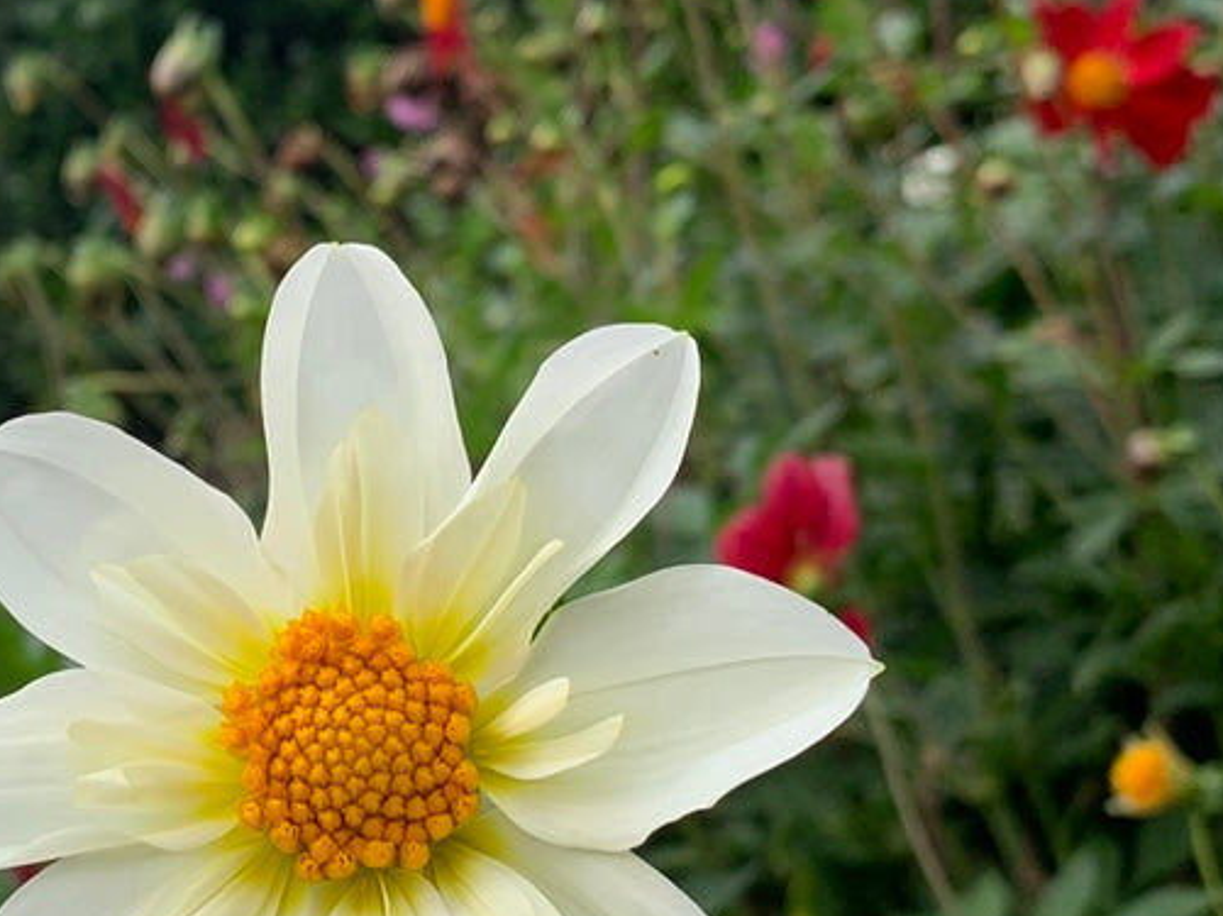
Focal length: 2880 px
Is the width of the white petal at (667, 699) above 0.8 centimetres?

Yes

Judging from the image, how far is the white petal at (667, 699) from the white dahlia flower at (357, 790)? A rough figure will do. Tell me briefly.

Close to 3 centimetres.

